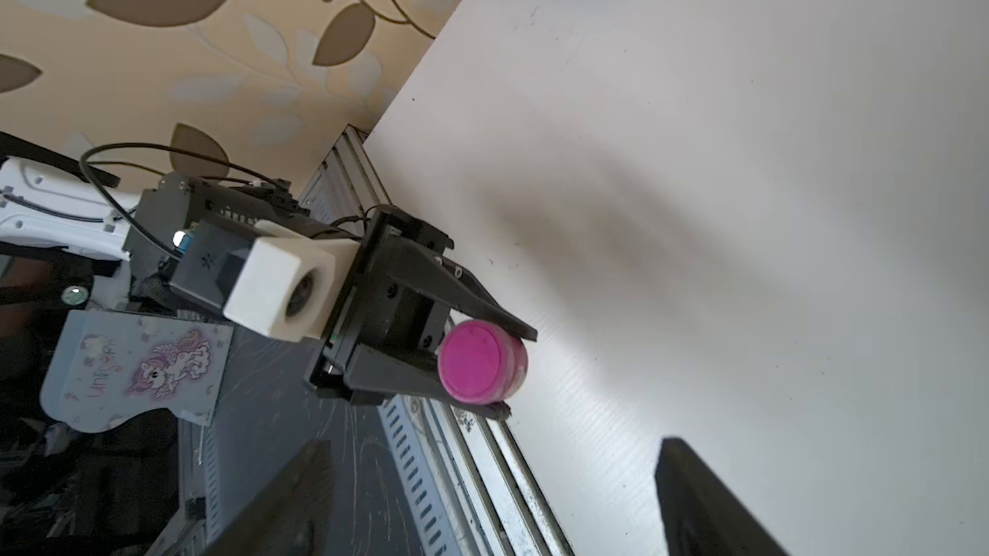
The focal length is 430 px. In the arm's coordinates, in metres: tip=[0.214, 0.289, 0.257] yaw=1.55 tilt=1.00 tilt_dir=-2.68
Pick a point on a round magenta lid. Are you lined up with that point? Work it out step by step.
Round magenta lid: at (471, 360)
Spot straight below the gripper: (710, 429)
Gap right in the image ≈ -0.057 m
Gap up in the image ≈ 0.030 m
Image right, in the arm's axes = (cos(yaw), sin(yaw)) = (cos(1.55), sin(1.55)) = (0.021, 1.000)
Image up, in the arm's axes = (-sin(yaw), cos(yaw)) = (-1.000, 0.021)
Move = gap right * image right + gap up * image up = -0.057 * (0.021, 1.000) + 0.030 * (-1.000, 0.021) = (-0.031, -0.056) m
Target = tip + move = (0.214, 0.289) + (-0.031, -0.056) = (0.183, 0.233) m
Distance to move = sqrt((-0.031)^2 + (-0.056)^2) = 0.064 m
Lined up (within 0.02 m)? 0.064 >= 0.02, so no
